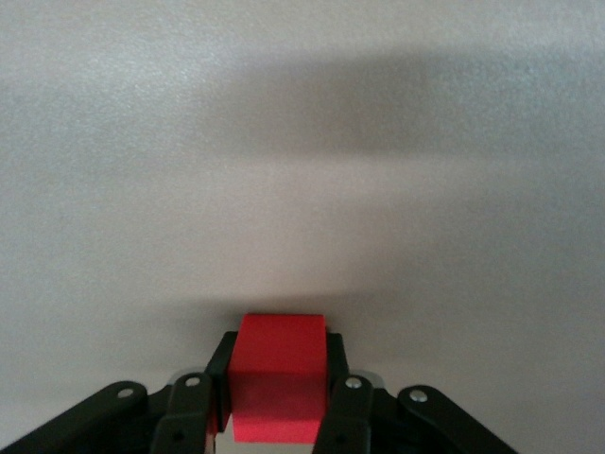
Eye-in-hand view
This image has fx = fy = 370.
For this image, determine the depth of the spot at pixel (563, 240).
(a) 5.2 inches (b) 2.4 inches
a
Compute the depth of the spot at pixel (328, 352) in camera coordinates.
(a) 8.8 inches (b) 5.5 inches
b
Let me know the depth of the spot at pixel (118, 54).
(a) 2.1 inches (b) 10.3 inches (c) 4.7 inches
c
how far apart the spot at pixel (63, 427) and the spot at pixel (375, 175)
(a) 1.0 inches (b) 4.5 inches (c) 2.2 inches (d) 9.6 inches
b
How much distance separates the camera from the spot at pixel (375, 175)?
(a) 3.2 inches (b) 2.0 inches (c) 7.7 inches (d) 4.9 inches
d
I'm checking: the spot at pixel (63, 427) further than 2.4 inches from the camera?
(a) No (b) Yes
b
How far is the spot at pixel (527, 317) from me, looking through this camera?
(a) 20.9 inches (b) 10.8 inches (c) 5.6 inches (d) 40.6 inches
c
The spot at pixel (492, 266) is how far from the camera?
(a) 3.3 inches (b) 5.3 inches
b
